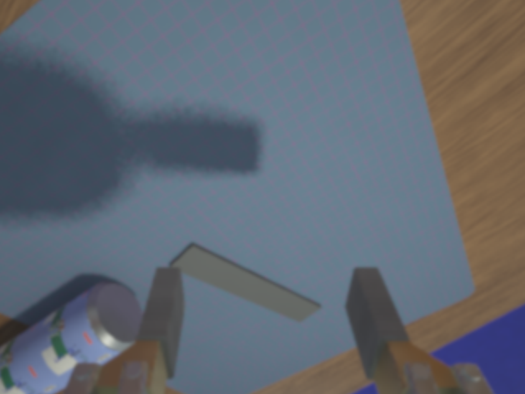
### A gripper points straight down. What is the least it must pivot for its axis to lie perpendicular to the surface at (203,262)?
About 1°.

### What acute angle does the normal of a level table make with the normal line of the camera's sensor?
About 42°.

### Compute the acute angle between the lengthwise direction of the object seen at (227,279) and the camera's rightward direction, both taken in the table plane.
About 46°.

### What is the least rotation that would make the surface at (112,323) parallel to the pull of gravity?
About 1°.

